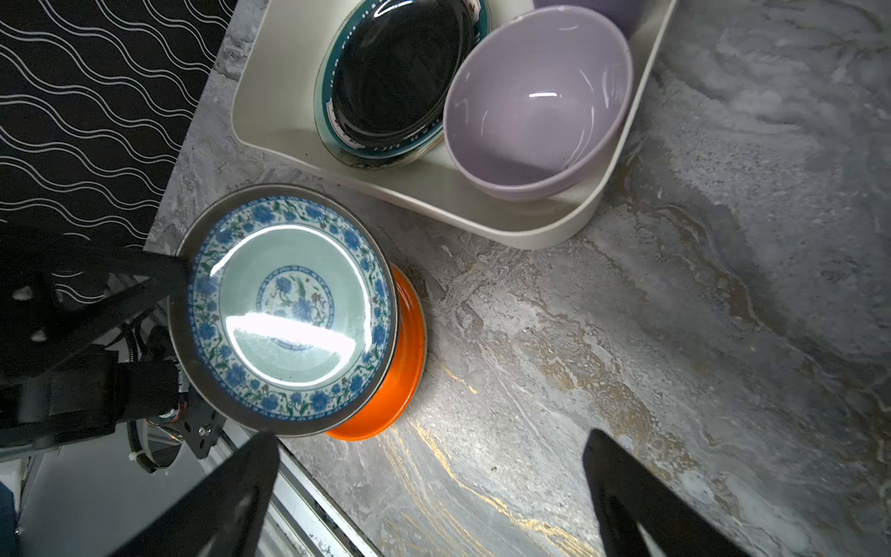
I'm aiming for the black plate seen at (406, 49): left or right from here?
Left
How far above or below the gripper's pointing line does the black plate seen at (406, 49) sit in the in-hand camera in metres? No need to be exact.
0.13 m up
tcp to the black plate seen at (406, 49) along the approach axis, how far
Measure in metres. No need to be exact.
~0.31 m
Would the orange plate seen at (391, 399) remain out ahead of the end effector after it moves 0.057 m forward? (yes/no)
Yes
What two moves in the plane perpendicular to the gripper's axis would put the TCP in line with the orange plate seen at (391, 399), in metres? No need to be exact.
0.03 m left, 0.11 m down
